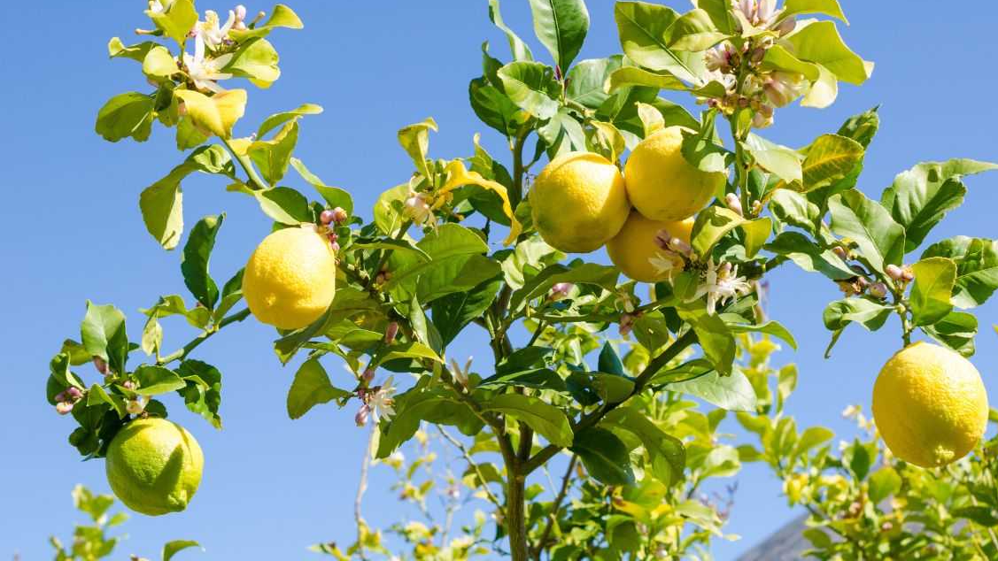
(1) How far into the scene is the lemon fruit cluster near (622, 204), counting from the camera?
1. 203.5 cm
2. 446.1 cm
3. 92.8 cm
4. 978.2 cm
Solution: 3.
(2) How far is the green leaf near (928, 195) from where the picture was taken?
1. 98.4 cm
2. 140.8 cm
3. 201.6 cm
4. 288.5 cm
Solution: 1.
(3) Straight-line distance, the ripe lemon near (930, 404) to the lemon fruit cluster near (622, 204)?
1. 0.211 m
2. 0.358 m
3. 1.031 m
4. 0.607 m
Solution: 1.
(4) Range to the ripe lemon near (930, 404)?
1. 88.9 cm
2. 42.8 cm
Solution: 1.
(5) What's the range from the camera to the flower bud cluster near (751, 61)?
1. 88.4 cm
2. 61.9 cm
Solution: 1.
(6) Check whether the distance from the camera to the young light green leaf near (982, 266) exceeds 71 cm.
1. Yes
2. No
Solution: 1.
